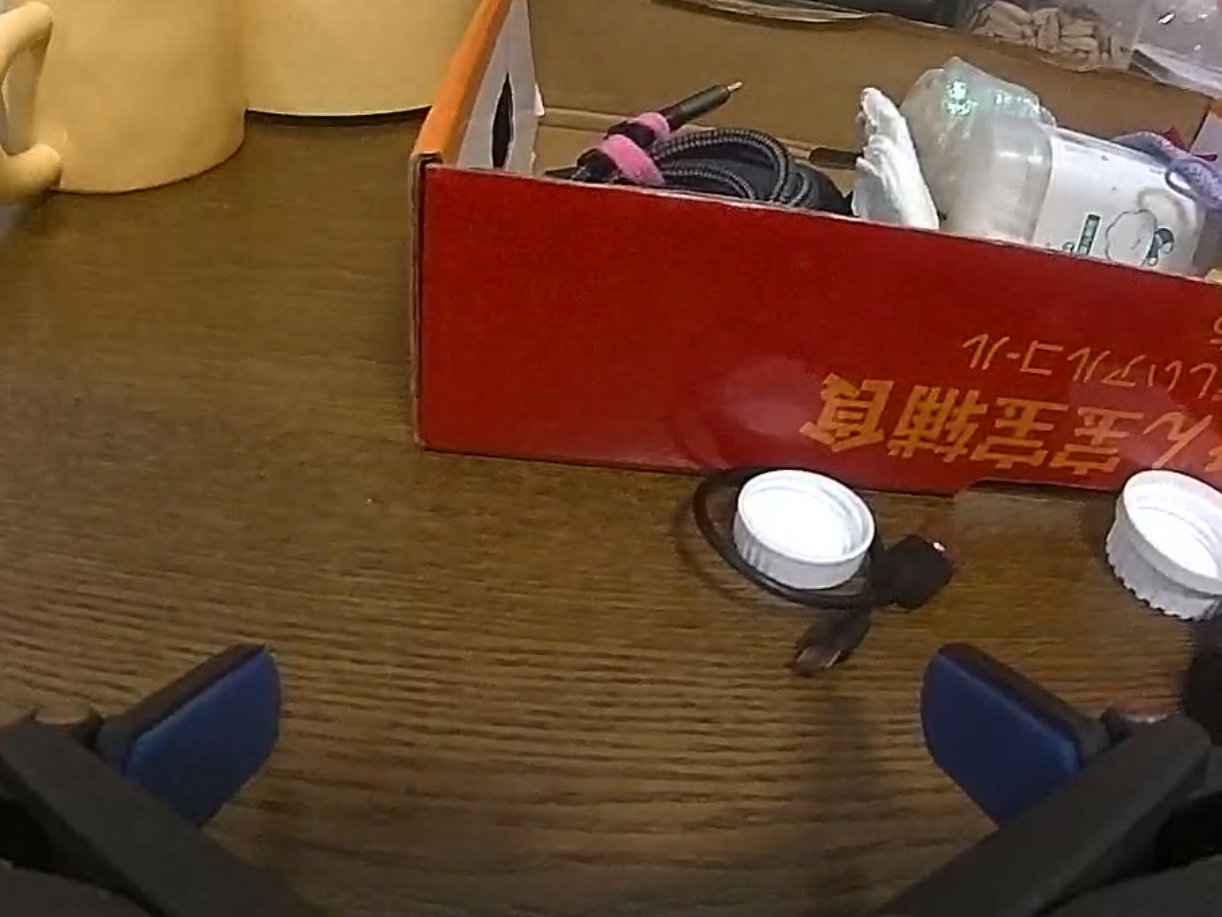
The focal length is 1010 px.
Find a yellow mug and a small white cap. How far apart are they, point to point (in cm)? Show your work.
Yellow mug: at (103, 79), depth ≈ 29.9 cm
Small white cap: at (800, 530), depth ≈ 21.3 cm
Difference in the image plane ≈ 25.2 cm
Depth difference = 29.9 − 21.3 = 8.6 cm
Distance = √(difference in the image plane² + depth difference²) = √(25.2² + 8.6²) = 26.6 cm
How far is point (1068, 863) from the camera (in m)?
0.07
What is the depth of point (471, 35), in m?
0.26
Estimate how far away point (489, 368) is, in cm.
21.4
